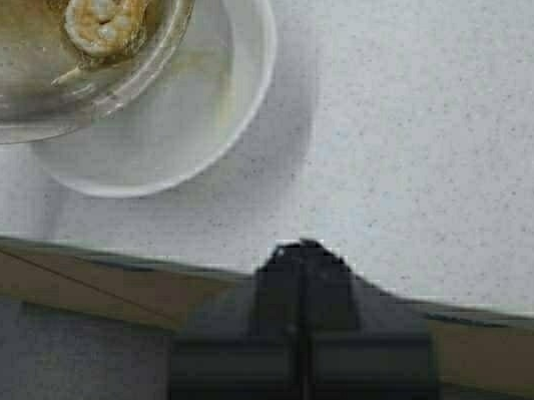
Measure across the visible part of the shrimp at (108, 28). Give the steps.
Actual size ≈ 3.8 cm
Endpoints: (65, 28), (141, 28)
Size in pixels = 141 - 65 = 76 px
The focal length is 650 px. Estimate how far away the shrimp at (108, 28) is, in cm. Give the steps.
Distance from the camera = focal length × actual size / size in pixels = 650 × 3.8 / 76 = 32.5 cm
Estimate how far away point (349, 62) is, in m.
0.36
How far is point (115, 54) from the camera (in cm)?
34.6
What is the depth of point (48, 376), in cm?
133.5
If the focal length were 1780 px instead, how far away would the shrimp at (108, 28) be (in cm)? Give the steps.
Distance from the camera = focal length × actual size / size in pixels = 1780 × 3.8 / 76 = 89.0 cm
